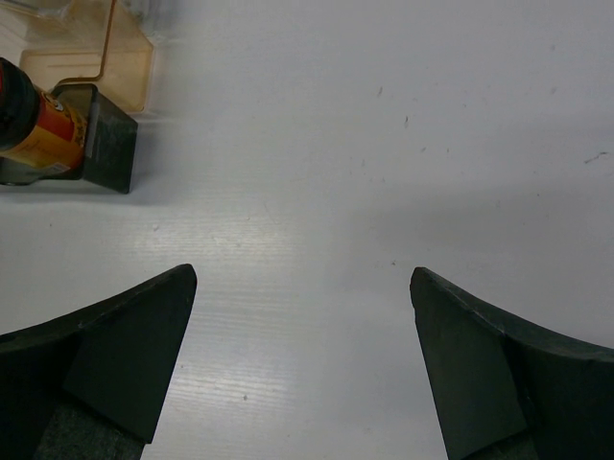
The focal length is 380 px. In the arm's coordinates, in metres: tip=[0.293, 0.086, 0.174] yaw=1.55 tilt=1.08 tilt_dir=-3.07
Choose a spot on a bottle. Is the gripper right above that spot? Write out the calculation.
Bottle: at (41, 128)
Spot straight below the gripper: (343, 289)
Error right in the picture ≈ -0.197 m
Error up in the picture ≈ 0.107 m
Picture right, in the arm's axes = (cos(yaw), sin(yaw)) = (cos(1.55), sin(1.55)) = (0.021, 1.000)
Picture up, in the arm's axes = (-sin(yaw), cos(yaw)) = (-1.000, 0.021)
Move = error right · picture right + error up · picture up = -0.197 · (0.021, 1.000) + 0.107 · (-1.000, 0.021) = (-0.111, -0.195) m
Goal = tip + move = (0.293, 0.086) + (-0.111, -0.195) = (0.182, -0.109) m
Distance to move = √((-0.111)² + (-0.195)²) = 0.224 m
Lined up (within 0.02 m)? 0.224 ≥ 0.02, so no
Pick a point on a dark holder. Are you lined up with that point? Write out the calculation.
Dark holder: at (106, 168)
Spot straight below the gripper: (343, 289)
Error right in the picture ≈ -0.195 m
Error up in the picture ≈ 0.100 m
Picture right, in the arm's axes = (cos(yaw), sin(yaw)) = (cos(1.55), sin(1.55)) = (0.021, 1.000)
Picture up, in the arm's axes = (-sin(yaw), cos(yaw)) = (-1.000, 0.021)
Move = error right · picture right + error up · picture up = -0.195 · (0.021, 1.000) + 0.100 · (-1.000, 0.021) = (-0.104, -0.193) m
Goal = tip + move = (0.293, 0.086) + (-0.104, -0.193) = (0.189, -0.107) m
Distance to move = √((-0.104)² + (-0.193)²) = 0.219 m
Lined up (within 0.02 m)? 0.219 ≥ 0.02, so no
